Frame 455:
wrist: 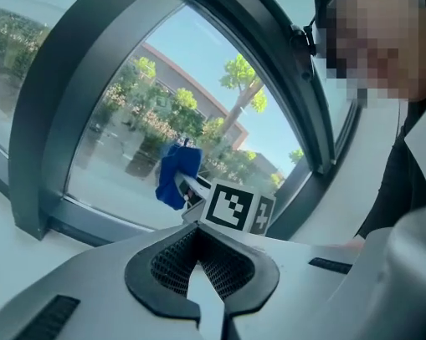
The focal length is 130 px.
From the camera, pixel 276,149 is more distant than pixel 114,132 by 0.278 m.
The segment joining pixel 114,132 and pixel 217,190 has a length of 0.266 m.
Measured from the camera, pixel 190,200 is 0.204 m away.
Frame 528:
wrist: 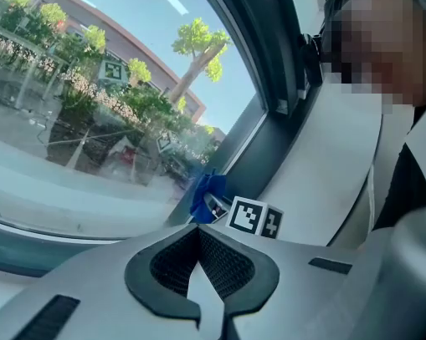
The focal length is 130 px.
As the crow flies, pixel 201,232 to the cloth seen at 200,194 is 0.244 m.
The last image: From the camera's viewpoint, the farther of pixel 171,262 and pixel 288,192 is pixel 288,192.
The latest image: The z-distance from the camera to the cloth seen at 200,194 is 0.340 m.
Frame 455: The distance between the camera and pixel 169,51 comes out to 0.202 m.
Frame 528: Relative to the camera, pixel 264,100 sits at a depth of 0.359 m.
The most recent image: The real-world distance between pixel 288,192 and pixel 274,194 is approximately 0.044 m.
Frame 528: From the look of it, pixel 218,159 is 0.438 m from the camera.
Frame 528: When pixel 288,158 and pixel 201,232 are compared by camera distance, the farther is pixel 288,158.
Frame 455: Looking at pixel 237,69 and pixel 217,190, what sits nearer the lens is pixel 217,190.
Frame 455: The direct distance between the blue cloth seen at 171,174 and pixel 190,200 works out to 0.081 m.
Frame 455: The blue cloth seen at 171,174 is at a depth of 0.252 m.
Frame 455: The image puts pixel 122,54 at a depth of 0.134 m.
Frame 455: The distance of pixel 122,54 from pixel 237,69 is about 0.276 m.
